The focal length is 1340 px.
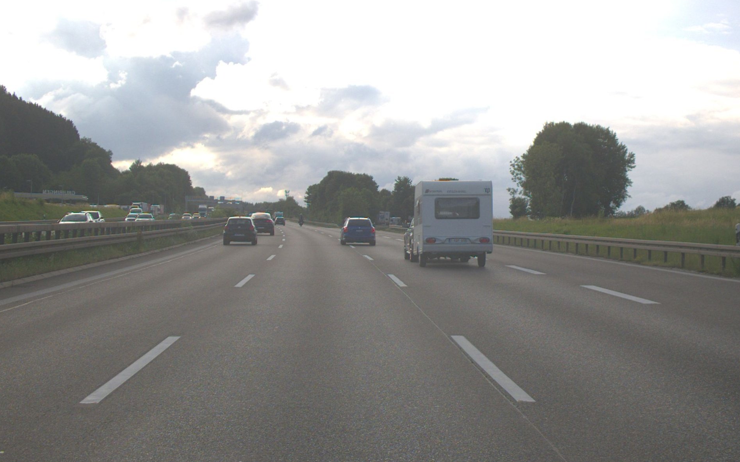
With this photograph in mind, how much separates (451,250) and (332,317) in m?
17.9

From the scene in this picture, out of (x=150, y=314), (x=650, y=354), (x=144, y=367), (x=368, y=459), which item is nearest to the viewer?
(x=368, y=459)

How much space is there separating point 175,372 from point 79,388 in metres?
1.36

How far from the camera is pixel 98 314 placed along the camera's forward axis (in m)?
19.9

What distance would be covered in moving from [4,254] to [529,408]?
2040 centimetres

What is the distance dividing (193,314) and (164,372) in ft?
23.5

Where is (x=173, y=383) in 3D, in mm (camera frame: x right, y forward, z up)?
(-1749, 11979, -1350)

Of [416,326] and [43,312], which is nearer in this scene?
[416,326]

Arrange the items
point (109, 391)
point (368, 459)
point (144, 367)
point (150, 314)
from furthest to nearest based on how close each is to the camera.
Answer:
point (150, 314) → point (144, 367) → point (109, 391) → point (368, 459)

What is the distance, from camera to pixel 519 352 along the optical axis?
48.5 ft

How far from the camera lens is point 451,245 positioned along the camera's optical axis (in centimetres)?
3705

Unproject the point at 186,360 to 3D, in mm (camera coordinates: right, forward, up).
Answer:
(-1891, 13814, -1327)

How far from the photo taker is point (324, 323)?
60.8 feet

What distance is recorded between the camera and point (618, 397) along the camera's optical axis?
11167mm

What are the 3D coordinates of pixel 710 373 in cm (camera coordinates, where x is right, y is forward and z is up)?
(331, 1310, -138)

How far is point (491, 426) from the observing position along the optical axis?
31.6ft

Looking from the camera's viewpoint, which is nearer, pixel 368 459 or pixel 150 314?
pixel 368 459

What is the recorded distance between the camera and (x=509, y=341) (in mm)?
16010

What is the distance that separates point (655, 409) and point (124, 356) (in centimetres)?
610

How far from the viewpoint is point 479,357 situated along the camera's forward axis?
46.5ft

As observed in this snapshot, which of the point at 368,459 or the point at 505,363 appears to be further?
the point at 505,363

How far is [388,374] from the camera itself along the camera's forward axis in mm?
12691

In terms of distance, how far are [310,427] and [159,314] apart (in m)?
10.5
